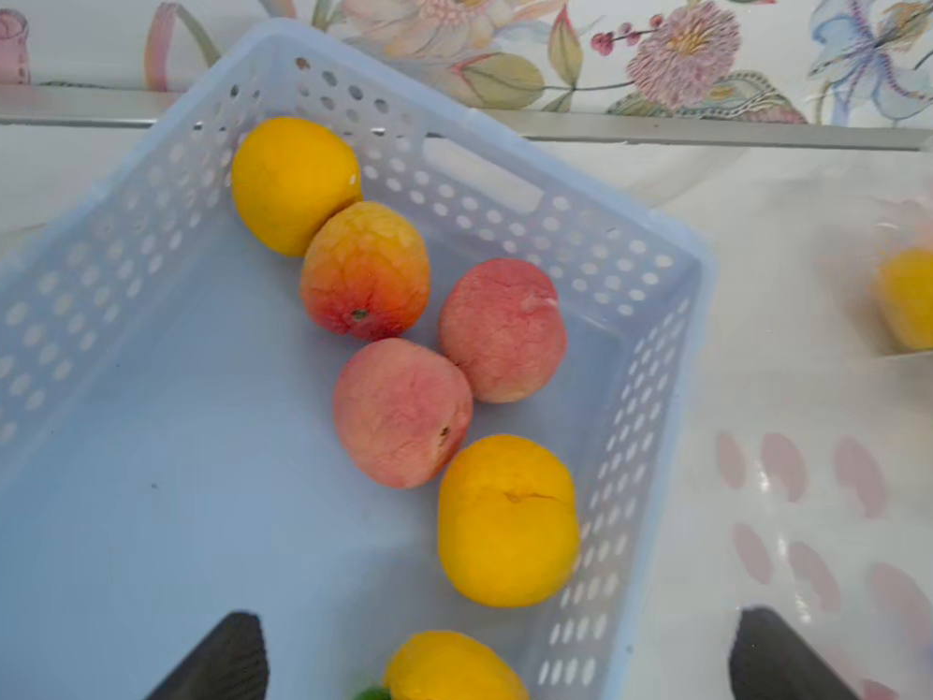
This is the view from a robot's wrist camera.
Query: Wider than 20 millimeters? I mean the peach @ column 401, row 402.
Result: yes
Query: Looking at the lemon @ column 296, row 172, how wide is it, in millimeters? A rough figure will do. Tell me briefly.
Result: From the image, the width of the lemon @ column 296, row 172 is estimated at 58 millimeters.
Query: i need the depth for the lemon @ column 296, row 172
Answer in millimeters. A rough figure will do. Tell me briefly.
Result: The estimated depth of the lemon @ column 296, row 172 from the camera is 294 millimeters.
